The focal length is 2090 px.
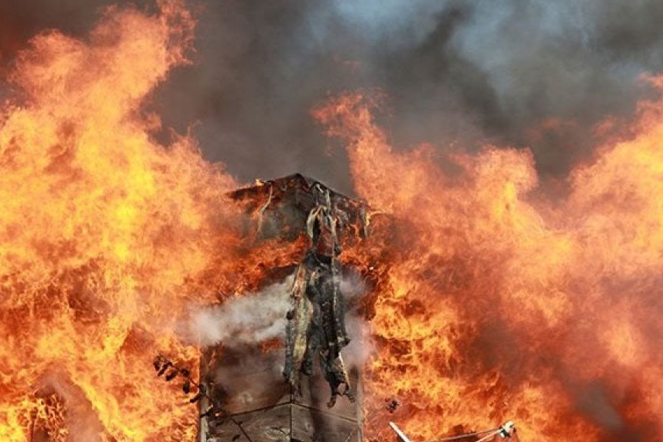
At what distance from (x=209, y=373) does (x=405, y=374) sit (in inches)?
81.5

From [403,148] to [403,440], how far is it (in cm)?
498

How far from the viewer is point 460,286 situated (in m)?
22.1

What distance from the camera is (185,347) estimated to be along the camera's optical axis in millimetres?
21738

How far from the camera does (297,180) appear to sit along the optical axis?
21520 mm

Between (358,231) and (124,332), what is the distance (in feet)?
8.74

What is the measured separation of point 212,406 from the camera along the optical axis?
2146 centimetres

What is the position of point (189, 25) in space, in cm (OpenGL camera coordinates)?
(-157, 215, -2301)

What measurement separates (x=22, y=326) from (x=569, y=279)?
230 inches

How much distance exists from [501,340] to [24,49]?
19.9 ft

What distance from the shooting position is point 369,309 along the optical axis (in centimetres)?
2191

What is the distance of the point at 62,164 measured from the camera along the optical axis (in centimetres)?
2201

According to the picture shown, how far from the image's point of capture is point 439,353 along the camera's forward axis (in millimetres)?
21971

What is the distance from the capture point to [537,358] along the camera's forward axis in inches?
870

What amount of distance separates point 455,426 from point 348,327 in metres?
1.56

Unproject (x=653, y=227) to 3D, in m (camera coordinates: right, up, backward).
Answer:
(3.43, -0.07, -22.31)

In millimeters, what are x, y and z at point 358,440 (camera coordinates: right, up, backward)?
(285, -2281, -21628)

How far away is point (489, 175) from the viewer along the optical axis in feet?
73.5
